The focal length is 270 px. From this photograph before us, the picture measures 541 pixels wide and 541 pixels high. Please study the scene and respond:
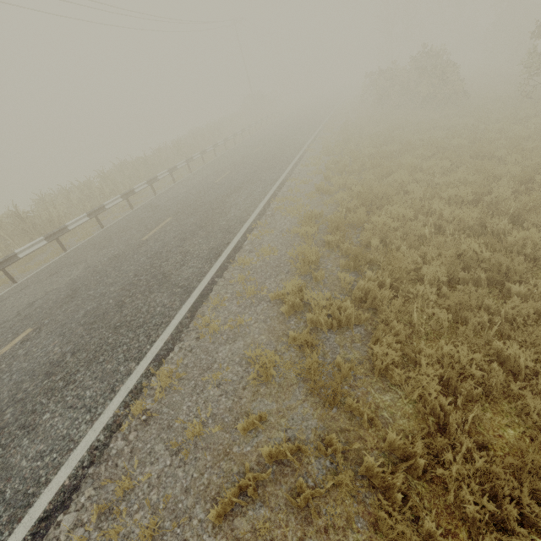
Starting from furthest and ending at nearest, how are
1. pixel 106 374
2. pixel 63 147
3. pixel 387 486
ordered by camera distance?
pixel 63 147, pixel 106 374, pixel 387 486

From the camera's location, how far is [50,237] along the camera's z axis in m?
10.1

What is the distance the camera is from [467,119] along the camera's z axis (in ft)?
41.6

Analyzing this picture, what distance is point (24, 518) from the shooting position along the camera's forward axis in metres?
3.16

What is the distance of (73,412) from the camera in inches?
165

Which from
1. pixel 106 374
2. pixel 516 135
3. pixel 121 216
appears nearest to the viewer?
pixel 106 374

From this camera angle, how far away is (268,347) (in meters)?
4.66

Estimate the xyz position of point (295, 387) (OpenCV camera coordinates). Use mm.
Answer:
(364, 1710, 3951)

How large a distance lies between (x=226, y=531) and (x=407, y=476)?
2.02 metres

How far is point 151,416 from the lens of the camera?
4062 mm

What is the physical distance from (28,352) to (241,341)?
178 inches

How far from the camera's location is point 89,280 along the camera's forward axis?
303 inches

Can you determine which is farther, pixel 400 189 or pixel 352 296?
pixel 400 189

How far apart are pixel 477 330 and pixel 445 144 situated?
9.34 metres

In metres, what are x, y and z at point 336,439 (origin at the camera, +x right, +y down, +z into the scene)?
(0.80, 2.06, 3.30)

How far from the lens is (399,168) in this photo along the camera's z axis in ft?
31.2

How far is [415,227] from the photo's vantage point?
21.5 ft

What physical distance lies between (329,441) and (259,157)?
16113mm

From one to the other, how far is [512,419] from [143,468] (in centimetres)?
455

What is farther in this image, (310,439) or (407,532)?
(310,439)

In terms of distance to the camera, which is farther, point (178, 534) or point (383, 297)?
point (383, 297)

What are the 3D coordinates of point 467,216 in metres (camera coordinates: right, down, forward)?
(4.36, -1.18, 5.97)
